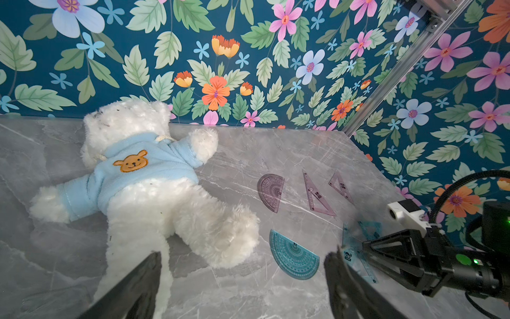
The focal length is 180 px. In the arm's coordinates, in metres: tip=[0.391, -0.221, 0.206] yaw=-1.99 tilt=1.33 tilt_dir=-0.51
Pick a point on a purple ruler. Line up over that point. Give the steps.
Purple ruler: at (312, 192)
Where the gripper would land: below the picture
Error right in the picture ≈ 0.234 m
Error up in the picture ≈ 0.240 m
Picture right, in the arm's axes = (cos(yaw), sin(yaw)) = (cos(-1.99), sin(-1.99)) = (-0.407, -0.913)
Picture up, in the arm's axes = (-sin(yaw), cos(yaw)) = (0.913, -0.407)
Move = error right * picture right + error up * picture up = 0.234 * (-0.407, -0.913) + 0.240 * (0.913, -0.407) = (0.124, -0.311) m
Goal = tip + move = (0.391, -0.221) + (0.124, -0.311) = (0.515, -0.532) m
Length of the move = sqrt(0.124^2 + (-0.311)^2) = 0.335 m
Lined up before the move (within 0.02 m)? 0.335 >= 0.02, so no
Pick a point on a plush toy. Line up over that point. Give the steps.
Plush toy: at (140, 185)
Where the gripper would land: below the picture
Error right in the picture ≈ -0.101 m
Error up in the picture ≈ 0.107 m
Picture right, in the arm's axes = (cos(yaw), sin(yaw)) = (cos(-1.99), sin(-1.99)) = (-0.407, -0.913)
Picture up, in the arm's axes = (-sin(yaw), cos(yaw)) = (0.913, -0.407)
Move = error right * picture right + error up * picture up = -0.101 * (-0.407, -0.913) + 0.107 * (0.913, -0.407) = (0.139, 0.049) m
Goal = tip + move = (0.391, -0.221) + (0.139, 0.049) = (0.530, -0.172) m
Length of the move = sqrt(0.139^2 + 0.049^2) = 0.147 m
Lined up before the move (within 0.02 m)? 0.147 >= 0.02, so no
